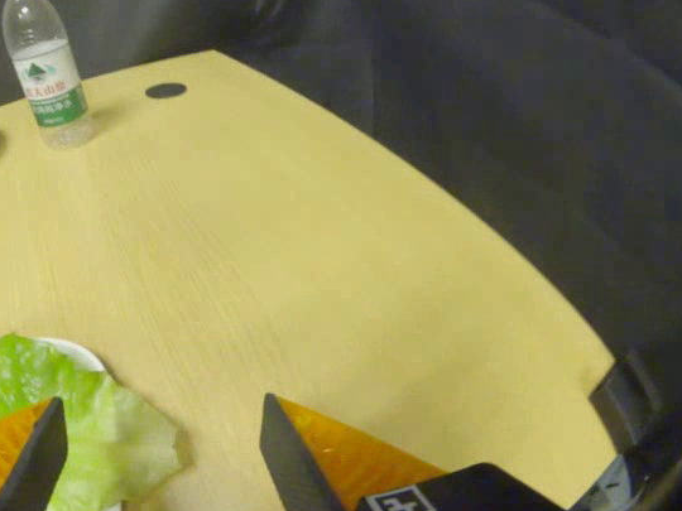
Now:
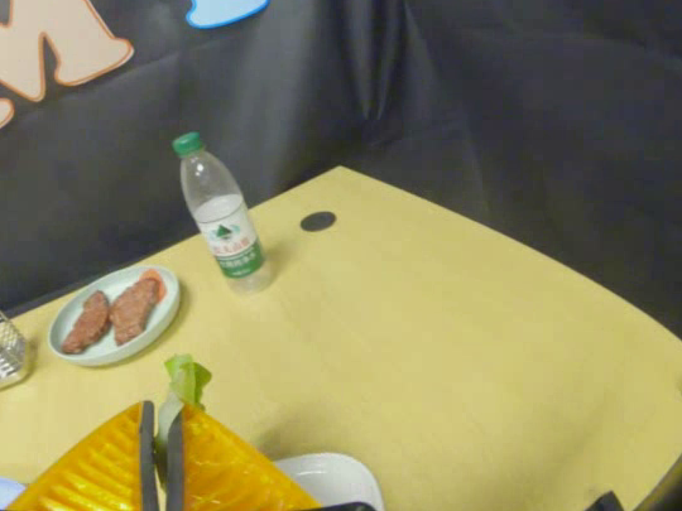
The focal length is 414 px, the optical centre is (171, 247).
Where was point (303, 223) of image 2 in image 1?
[149, 91]
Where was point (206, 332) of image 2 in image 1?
[5, 180]
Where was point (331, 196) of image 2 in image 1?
[191, 72]
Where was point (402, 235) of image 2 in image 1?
[248, 114]
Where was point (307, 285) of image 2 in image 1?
[129, 148]
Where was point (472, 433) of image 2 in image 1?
[273, 331]
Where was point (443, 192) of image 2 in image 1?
[325, 106]
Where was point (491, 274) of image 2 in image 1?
[341, 164]
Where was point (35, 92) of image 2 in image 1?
out of view
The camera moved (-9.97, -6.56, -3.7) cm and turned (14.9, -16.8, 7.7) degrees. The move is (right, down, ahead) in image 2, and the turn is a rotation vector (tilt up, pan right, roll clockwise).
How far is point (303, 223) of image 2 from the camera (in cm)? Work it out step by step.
Same point in image 1: (149, 91)
Lens distortion: too large to triangulate
Estimated depth ≈ 65.5 cm
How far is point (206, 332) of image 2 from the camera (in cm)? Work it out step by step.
Same point in image 1: (5, 180)
Lens distortion: too large to triangulate
Estimated depth ≈ 50.7 cm
